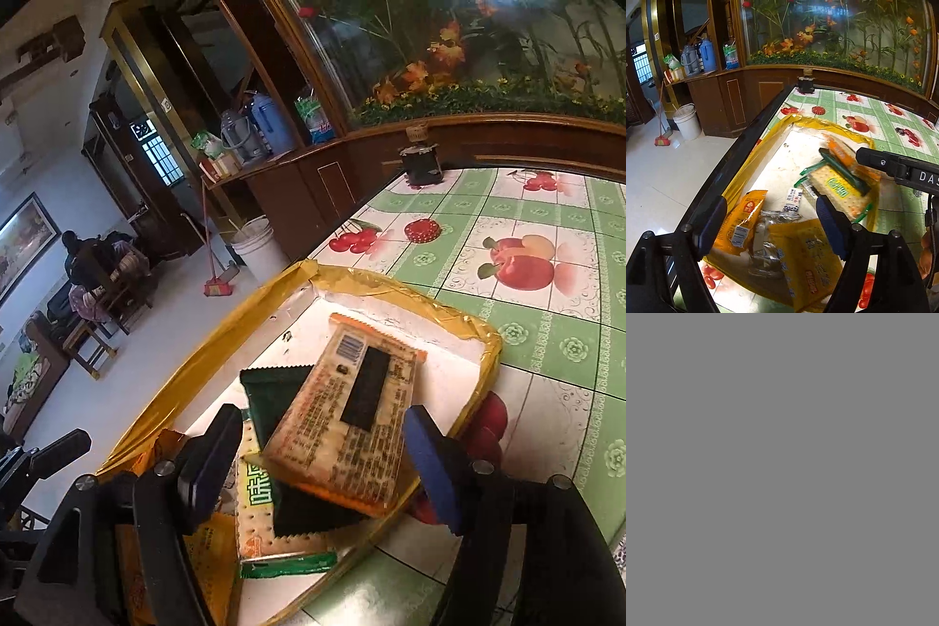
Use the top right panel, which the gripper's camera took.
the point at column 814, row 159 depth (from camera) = 10.7 in
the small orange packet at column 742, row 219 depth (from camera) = 5.9 in
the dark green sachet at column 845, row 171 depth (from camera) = 7.4 in
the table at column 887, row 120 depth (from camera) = 15.5 in
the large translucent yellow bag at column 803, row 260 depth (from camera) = 4.6 in
